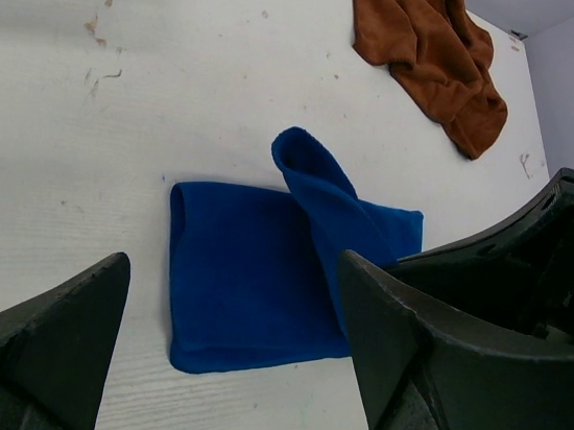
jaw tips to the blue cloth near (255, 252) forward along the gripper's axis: 4.5 inches.
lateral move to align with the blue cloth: Right by 0.3 inches.
